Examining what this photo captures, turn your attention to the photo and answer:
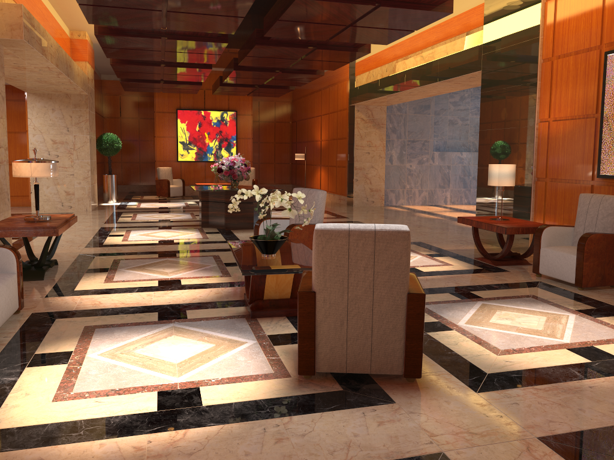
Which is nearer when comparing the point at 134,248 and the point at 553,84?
the point at 553,84

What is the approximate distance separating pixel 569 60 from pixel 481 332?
170 inches

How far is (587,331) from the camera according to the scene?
13.7 ft

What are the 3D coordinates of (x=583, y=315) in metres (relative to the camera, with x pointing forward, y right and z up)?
(4.60, 2.39, -0.92)

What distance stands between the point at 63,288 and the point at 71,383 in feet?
7.99

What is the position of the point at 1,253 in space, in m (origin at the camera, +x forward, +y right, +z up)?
(4.35, -2.50, -0.36)

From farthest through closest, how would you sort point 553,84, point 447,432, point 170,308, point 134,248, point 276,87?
1. point 276,87
2. point 134,248
3. point 553,84
4. point 170,308
5. point 447,432

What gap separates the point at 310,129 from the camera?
18233 millimetres

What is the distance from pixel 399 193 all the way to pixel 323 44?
6326mm

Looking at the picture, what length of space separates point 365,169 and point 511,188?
6.84 meters

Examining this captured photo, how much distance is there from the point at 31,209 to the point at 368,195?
330 inches

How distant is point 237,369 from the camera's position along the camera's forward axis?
3.35 metres

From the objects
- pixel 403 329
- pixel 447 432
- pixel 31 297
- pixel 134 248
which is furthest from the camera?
pixel 134 248

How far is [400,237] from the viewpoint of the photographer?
2.97 m

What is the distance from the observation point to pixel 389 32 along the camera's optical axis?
827cm

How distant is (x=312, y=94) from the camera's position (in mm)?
17885

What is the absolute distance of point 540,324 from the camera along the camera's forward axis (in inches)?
170

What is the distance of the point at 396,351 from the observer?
3.13 meters

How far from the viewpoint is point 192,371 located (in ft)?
10.9

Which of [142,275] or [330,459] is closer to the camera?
[330,459]

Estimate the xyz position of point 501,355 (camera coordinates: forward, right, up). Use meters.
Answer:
(3.65, 1.34, -1.01)

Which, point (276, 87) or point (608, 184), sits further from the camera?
point (276, 87)

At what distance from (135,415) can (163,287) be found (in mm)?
2764
